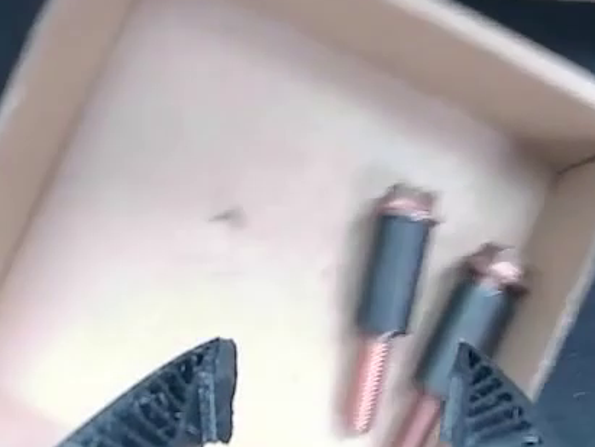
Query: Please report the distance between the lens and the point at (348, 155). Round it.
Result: 0.21 metres.
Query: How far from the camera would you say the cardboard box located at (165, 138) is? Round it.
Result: 0.20 metres.
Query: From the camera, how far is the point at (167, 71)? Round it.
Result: 0.21 metres.
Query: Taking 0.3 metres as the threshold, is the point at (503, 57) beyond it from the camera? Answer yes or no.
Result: No.
